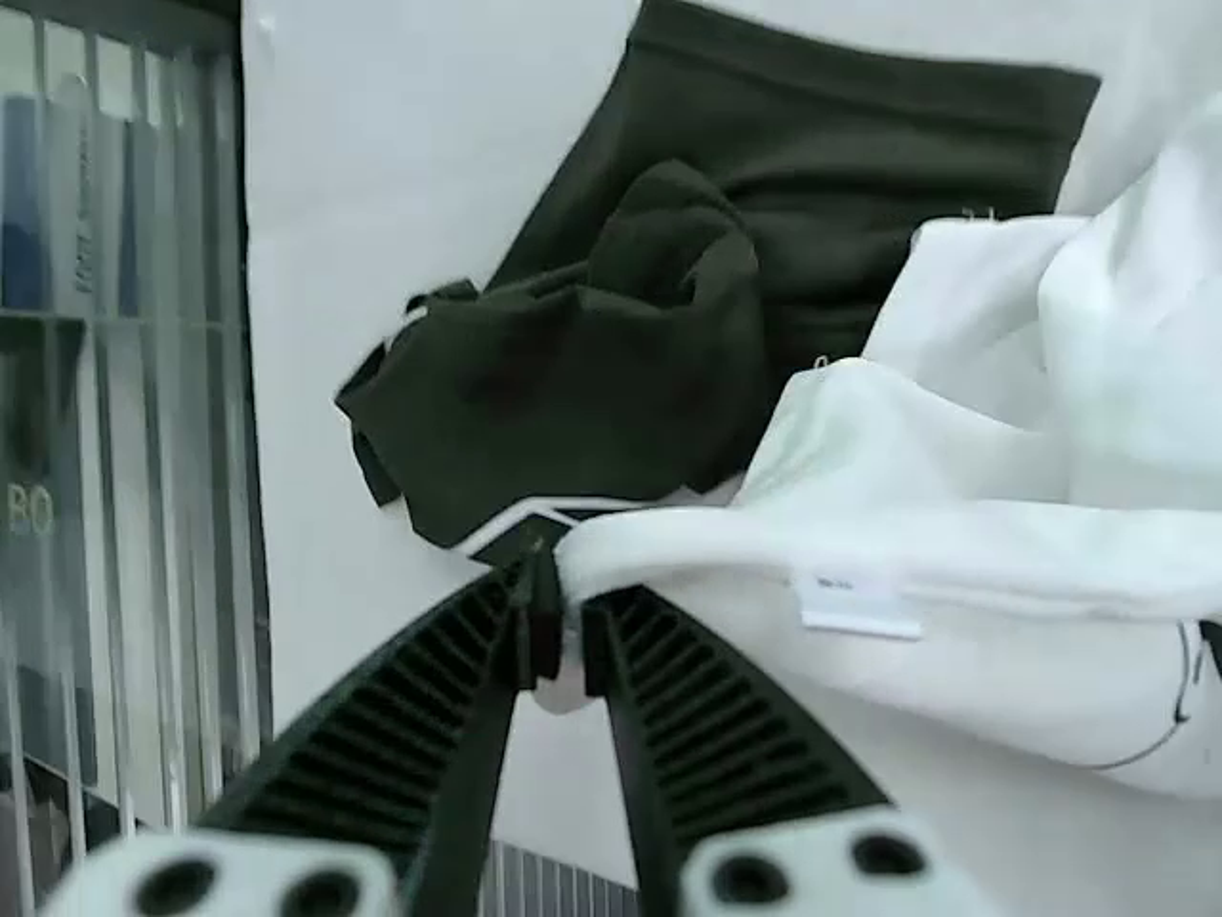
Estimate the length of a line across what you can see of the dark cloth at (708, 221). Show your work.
True size ≈ 26.4 cm
Edges: (379, 500), (901, 59)
Apparent size = √((901 - 379)² + (500 - 59)²) = 683 px
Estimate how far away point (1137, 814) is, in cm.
23.3
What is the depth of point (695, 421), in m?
0.263
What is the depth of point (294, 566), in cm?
44.0
